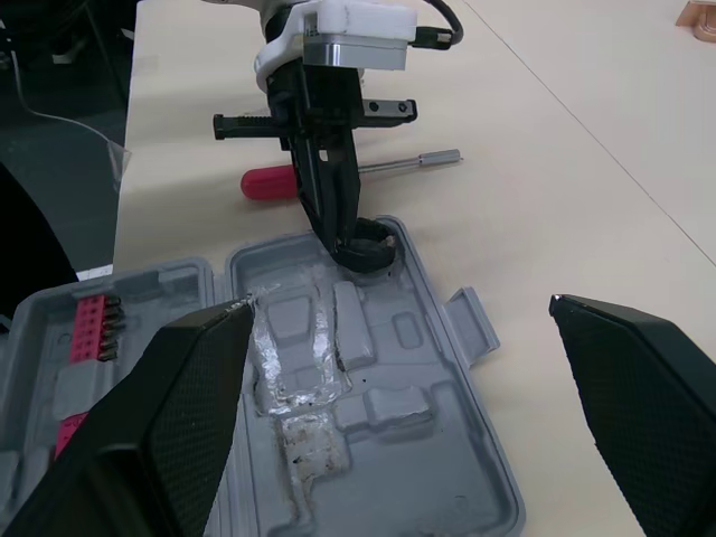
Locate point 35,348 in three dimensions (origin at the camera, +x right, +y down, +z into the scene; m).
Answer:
(-0.200, 0.048, 0.266)

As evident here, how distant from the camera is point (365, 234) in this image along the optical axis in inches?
11.56

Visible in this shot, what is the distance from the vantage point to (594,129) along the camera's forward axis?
1.379 feet

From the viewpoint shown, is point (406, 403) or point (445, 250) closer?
point (406, 403)

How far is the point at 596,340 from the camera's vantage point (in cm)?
8.3

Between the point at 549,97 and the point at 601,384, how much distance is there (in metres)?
0.446

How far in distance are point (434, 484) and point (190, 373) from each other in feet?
0.642

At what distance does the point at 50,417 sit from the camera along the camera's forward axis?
24.1 cm

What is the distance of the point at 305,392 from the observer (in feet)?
0.839

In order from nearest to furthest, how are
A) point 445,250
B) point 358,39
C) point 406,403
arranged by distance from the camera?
point 358,39
point 406,403
point 445,250

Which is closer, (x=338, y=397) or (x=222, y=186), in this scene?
(x=338, y=397)

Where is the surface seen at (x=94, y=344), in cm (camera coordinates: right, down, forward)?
(-16.1, 4.4, 26.2)

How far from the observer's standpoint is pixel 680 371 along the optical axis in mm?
63

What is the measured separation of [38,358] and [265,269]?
147 millimetres

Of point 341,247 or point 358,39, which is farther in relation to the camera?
point 341,247

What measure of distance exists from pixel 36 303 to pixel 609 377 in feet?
1.054

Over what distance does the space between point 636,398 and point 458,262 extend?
254 mm

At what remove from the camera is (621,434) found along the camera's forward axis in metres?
0.075

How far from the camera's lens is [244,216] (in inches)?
13.71

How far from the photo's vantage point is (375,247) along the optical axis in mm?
287

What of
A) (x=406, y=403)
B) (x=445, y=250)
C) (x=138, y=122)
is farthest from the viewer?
(x=138, y=122)

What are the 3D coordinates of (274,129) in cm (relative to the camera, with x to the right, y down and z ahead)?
(-5.3, -8.6, 26.7)

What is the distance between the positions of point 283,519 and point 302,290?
13.7 cm
